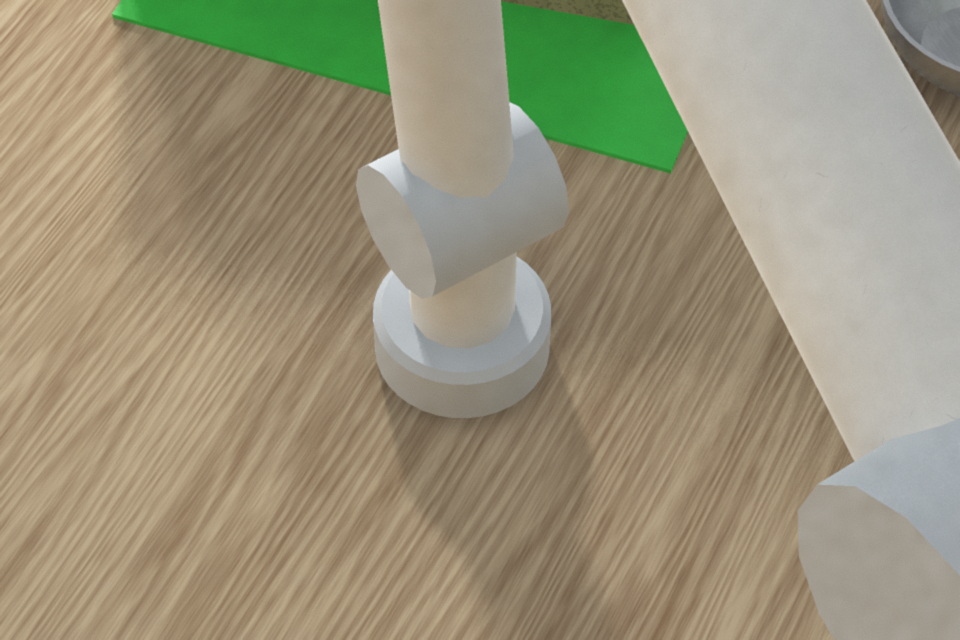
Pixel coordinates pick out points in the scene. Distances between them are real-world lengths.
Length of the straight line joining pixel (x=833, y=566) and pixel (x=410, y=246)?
18.1 inches

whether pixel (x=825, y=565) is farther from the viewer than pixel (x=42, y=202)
no

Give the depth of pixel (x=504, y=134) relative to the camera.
32.1 inches

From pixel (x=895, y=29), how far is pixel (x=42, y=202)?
17.2 inches

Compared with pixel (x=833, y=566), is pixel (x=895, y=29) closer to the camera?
no

